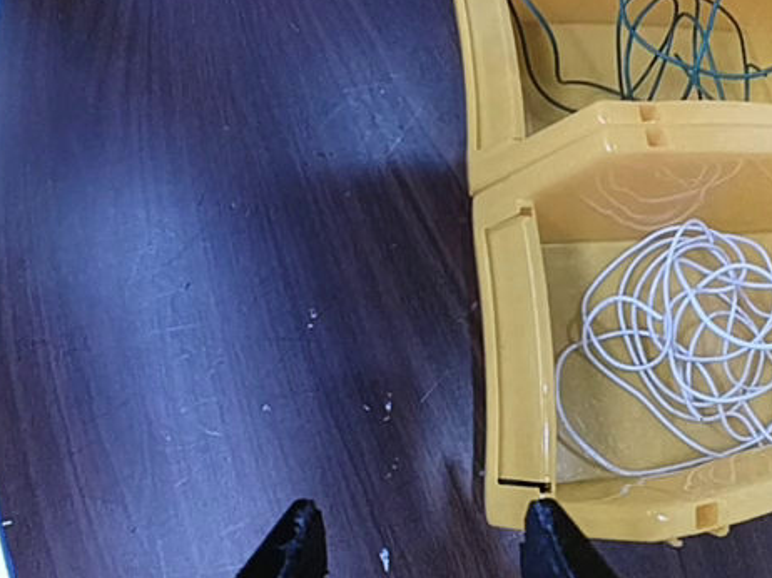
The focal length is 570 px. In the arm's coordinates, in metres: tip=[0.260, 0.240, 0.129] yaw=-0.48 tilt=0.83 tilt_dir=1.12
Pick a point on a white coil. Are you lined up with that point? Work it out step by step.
White coil: at (700, 329)
Spot straight below the gripper: (433, 496)
Gap right in the picture ≈ 0.106 m
Gap up in the picture ≈ 0.056 m
Picture right, in the arm's axes = (cos(yaw), sin(yaw)) = (cos(-0.48), sin(-0.48)) = (0.887, -0.462)
Picture up, in the arm's axes = (-sin(yaw), cos(yaw)) = (0.462, 0.887)
Move = gap right × picture right + gap up × picture up = 0.106 × (0.887, -0.462) + 0.056 × (0.462, 0.887) = (0.120, 0.001) m
Goal = tip + move = (0.260, 0.240) + (0.120, 0.001) = (0.380, 0.241) m
Distance to move = √(0.120² + 0.001²) = 0.120 m
Lined up (within 0.02 m)? 0.120 ≥ 0.02, so no
